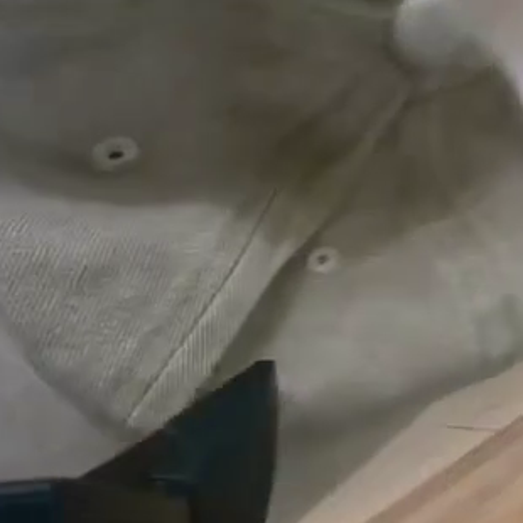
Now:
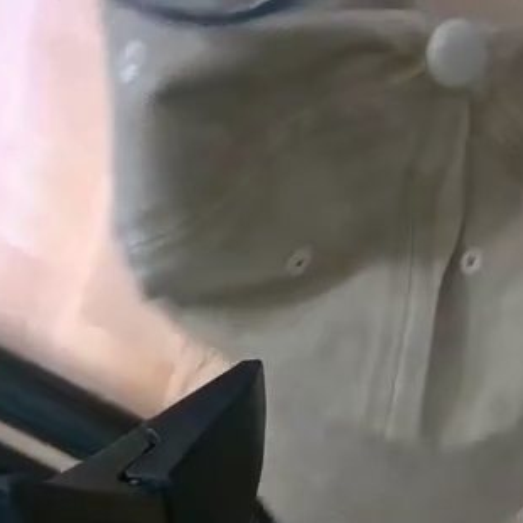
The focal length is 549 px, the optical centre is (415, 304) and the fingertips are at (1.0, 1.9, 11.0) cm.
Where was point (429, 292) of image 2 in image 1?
[264, 268]
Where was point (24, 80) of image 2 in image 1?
out of view
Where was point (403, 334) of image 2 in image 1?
[212, 299]
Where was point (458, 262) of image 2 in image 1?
[306, 254]
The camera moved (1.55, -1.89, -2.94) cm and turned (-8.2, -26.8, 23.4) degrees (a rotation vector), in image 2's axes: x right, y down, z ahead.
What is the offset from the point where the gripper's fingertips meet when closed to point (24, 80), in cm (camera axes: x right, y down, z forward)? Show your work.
Match in image 1: out of view, so can't triangulate
Estimated depth ≈ 20.0 cm
Right of the camera ≈ -14.5 cm
Down from the camera ≈ -8.3 cm
From the fingertips = (right, down, depth) − fingertips = (-14.5, -8.3, 20.0) − (1.0, 1.9, 11.0) = (-15.5, -10.2, 9.0) cm
Is that point where the fingertips would close? no
